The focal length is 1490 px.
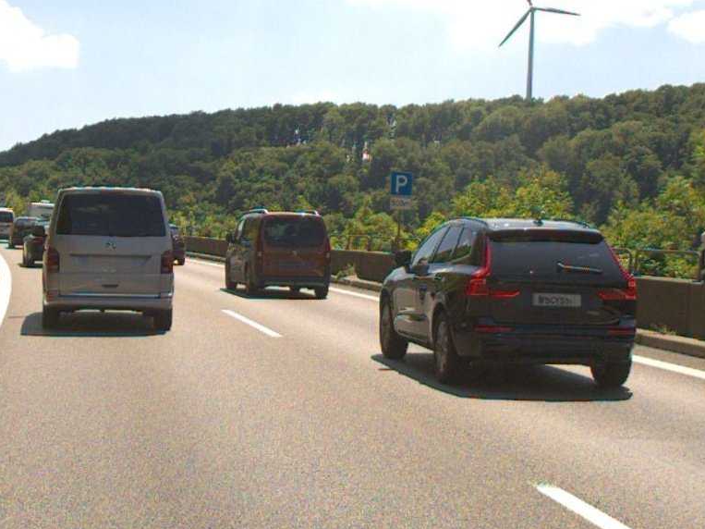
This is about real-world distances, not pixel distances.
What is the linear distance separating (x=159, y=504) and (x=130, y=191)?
12374 millimetres

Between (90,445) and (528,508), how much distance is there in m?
3.34

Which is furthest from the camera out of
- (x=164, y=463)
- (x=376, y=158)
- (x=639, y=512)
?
(x=376, y=158)

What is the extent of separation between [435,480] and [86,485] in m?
2.14

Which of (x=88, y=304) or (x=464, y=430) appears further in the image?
(x=88, y=304)

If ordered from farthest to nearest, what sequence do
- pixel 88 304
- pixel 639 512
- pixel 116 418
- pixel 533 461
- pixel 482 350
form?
1. pixel 88 304
2. pixel 482 350
3. pixel 116 418
4. pixel 533 461
5. pixel 639 512

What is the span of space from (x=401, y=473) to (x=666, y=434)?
10.5 ft

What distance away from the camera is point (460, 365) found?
14643 mm

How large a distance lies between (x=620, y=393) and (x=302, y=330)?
7797 millimetres

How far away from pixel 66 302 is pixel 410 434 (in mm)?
9381

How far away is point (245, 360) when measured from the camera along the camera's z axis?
55.4 ft

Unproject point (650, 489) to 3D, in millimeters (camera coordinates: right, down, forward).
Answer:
(1787, 1291, 9301)

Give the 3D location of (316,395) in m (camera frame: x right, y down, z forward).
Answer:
(-0.34, 1.13, 13.66)

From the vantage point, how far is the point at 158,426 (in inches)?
440

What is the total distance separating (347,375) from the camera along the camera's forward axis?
15659mm

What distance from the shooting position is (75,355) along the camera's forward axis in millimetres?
16700

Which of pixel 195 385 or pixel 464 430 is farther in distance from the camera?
pixel 195 385

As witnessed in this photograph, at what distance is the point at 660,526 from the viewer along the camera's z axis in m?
8.04

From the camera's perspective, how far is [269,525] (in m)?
7.70

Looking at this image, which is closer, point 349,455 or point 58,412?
point 349,455

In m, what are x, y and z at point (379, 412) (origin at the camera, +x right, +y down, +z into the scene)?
(0.22, 1.18, 12.69)

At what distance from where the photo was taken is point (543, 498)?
28.5ft

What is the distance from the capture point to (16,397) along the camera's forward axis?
13.1 m
